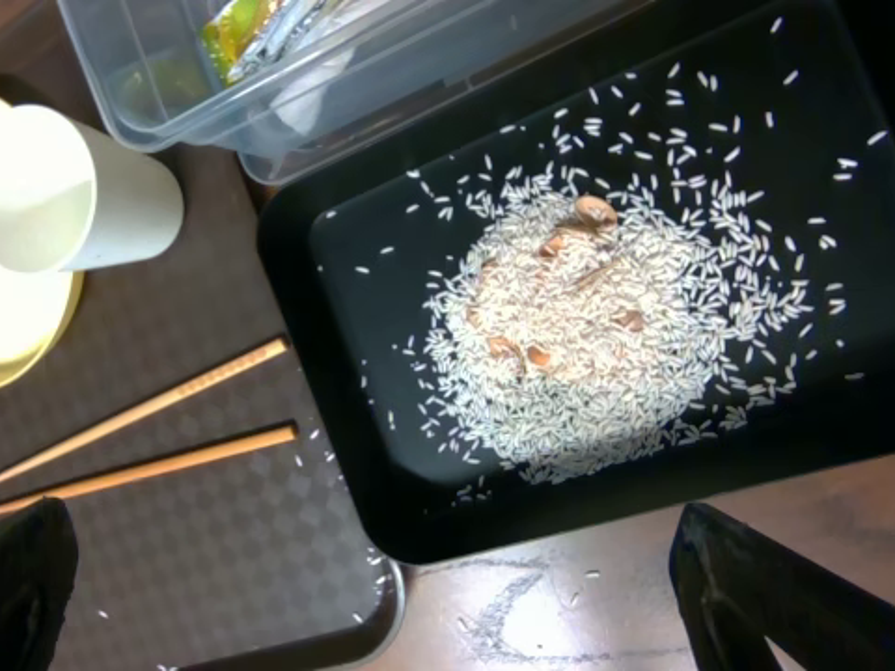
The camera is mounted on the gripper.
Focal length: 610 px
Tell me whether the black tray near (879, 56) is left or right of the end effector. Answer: It's right for the black tray near (879, 56).
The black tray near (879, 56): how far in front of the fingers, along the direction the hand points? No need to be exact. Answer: About 0.19 metres along the axis.
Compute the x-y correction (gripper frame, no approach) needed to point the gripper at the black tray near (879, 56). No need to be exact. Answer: You'd move 0.20 metres right and 0.07 metres up.
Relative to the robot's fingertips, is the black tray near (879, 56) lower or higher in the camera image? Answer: The black tray near (879, 56) is higher in the camera image.
